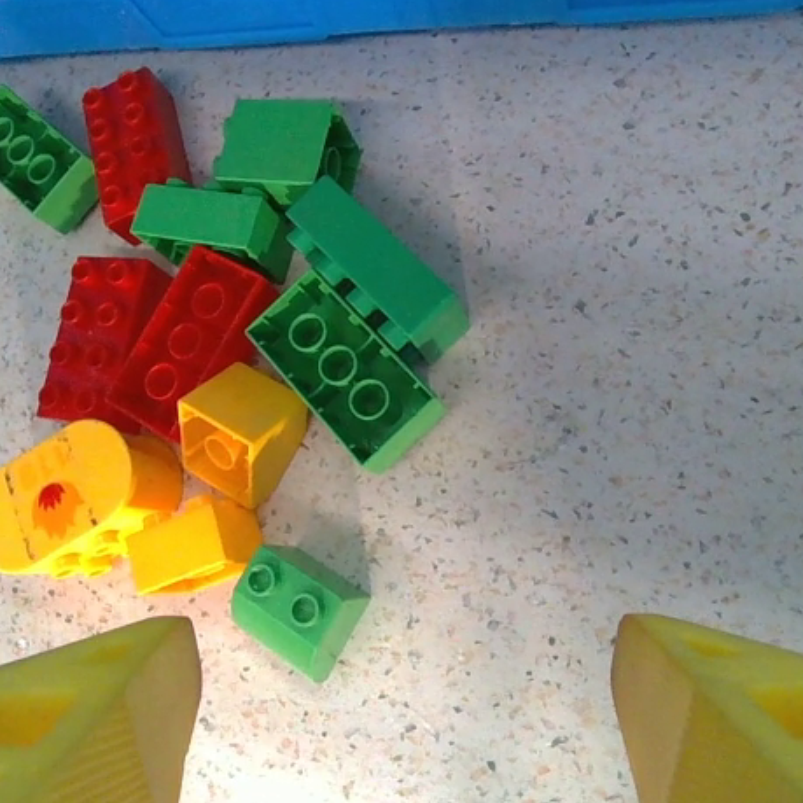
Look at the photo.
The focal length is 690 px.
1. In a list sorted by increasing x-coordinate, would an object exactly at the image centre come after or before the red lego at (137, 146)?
after
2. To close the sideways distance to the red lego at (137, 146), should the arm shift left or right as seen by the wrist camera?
left
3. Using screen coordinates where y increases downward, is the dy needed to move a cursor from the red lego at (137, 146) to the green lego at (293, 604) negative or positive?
positive
